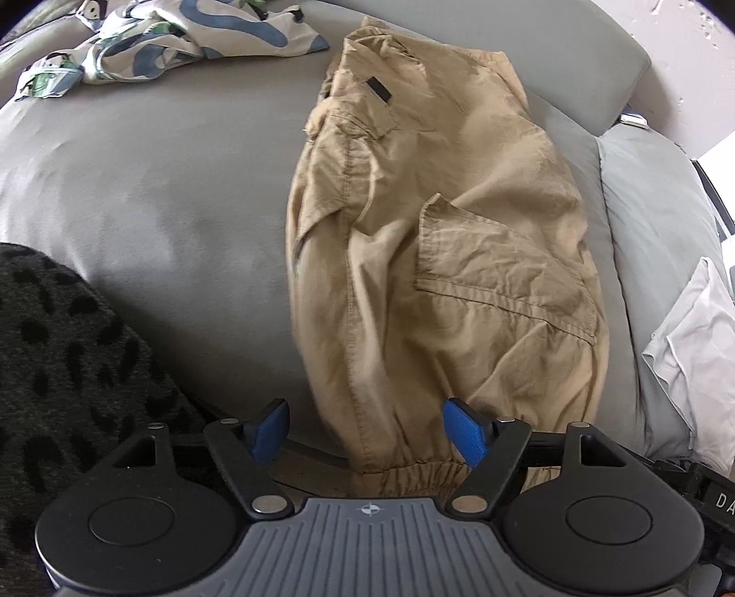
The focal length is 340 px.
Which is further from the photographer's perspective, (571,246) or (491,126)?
(491,126)

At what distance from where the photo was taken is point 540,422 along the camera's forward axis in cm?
17.3

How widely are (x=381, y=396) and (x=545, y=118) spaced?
496 mm

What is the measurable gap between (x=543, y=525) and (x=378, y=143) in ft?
0.700

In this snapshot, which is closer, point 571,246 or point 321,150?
point 321,150

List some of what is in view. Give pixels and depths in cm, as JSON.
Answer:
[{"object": "grey sofa", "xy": [161, 183], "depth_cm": 17.1}]

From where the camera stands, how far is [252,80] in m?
0.237

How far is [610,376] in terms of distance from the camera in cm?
24.8

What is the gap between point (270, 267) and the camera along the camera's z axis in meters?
0.179

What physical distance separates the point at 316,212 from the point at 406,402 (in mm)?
100

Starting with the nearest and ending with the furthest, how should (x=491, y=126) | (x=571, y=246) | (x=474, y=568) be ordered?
(x=474, y=568), (x=571, y=246), (x=491, y=126)

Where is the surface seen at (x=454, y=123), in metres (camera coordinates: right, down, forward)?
(0.081, -0.199, 0.290)

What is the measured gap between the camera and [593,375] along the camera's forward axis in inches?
7.36

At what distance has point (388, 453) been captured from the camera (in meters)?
0.143

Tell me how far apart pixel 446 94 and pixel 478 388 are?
30.9 cm

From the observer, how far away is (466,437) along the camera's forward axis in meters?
0.110

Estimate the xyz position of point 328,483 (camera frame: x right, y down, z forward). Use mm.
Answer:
(-21, 78, 152)

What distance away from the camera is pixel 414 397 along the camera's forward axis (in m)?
0.157
